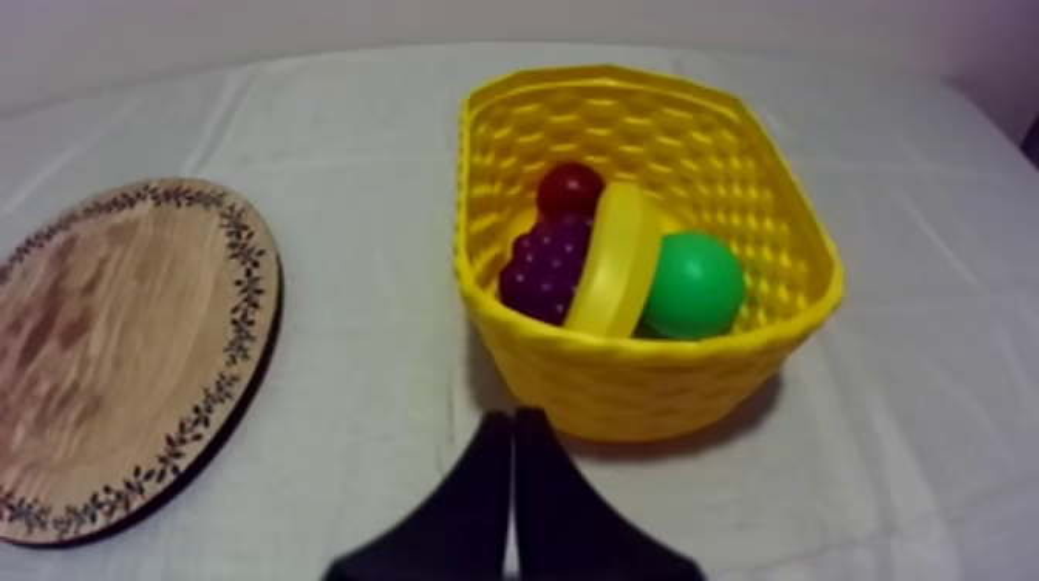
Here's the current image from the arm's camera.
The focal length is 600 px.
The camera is 0.284 m above the table.
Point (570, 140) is 0.053 m above the table.
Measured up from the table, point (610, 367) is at 0.092 m.
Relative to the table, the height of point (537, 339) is 0.103 m.
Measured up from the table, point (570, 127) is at 0.064 m.
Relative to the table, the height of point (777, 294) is 0.054 m.
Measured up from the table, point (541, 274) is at 0.048 m.
